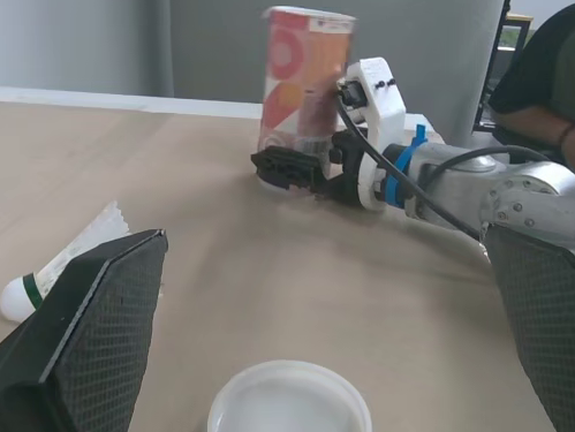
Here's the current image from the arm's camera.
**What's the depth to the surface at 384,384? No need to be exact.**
About 23cm

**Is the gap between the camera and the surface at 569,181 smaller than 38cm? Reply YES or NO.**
YES

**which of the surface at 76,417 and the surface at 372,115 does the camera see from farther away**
The surface at 372,115

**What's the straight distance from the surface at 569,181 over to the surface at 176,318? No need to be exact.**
About 26cm

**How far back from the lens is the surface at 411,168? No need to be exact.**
About 35cm

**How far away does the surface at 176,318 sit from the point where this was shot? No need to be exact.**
About 26cm

